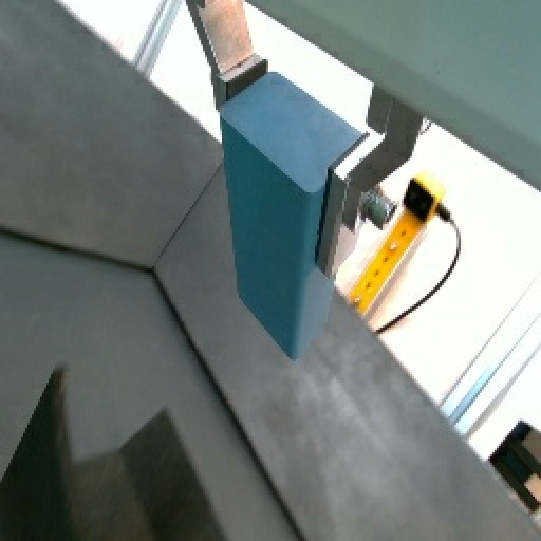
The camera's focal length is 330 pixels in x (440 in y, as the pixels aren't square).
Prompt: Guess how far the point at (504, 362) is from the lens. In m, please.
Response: about 0.418 m

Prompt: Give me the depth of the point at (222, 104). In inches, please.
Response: about 5.2 in

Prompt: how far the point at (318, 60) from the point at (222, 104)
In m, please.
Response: about 0.642 m

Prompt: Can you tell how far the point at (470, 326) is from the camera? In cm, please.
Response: about 47.4 cm

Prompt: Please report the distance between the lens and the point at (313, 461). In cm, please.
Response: about 35.4 cm

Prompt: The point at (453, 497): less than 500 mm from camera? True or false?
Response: true

